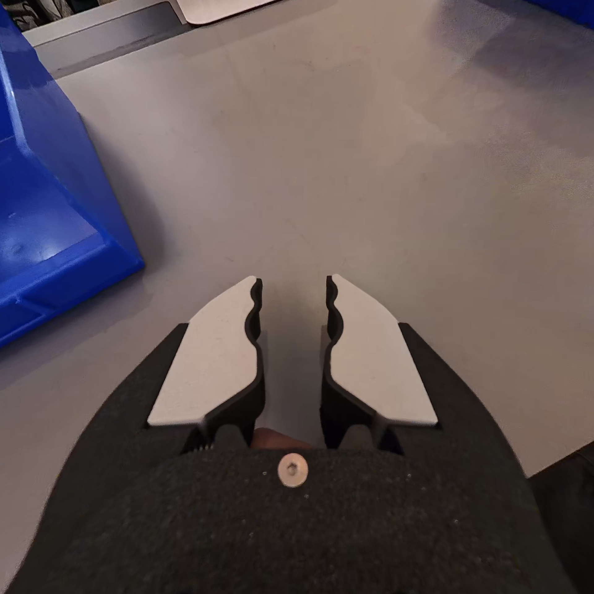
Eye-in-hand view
The spot at (x=103, y=312) and the spot at (x=266, y=138): how much farther off is the second one, in millimeters?
=> 56 mm
Is it the spot at (x=516, y=402) or the spot at (x=239, y=221) that's farther from the camera?
=> the spot at (x=239, y=221)
From where this photo was taken, how far away is the spot at (x=240, y=370), in millimeters?
=> 74 mm
distance from camera to the spot at (x=139, y=294), in millimeters?
=> 197 mm
Can you tell how far the spot at (x=213, y=13) is from the camera, in millimeters?
=> 351 mm
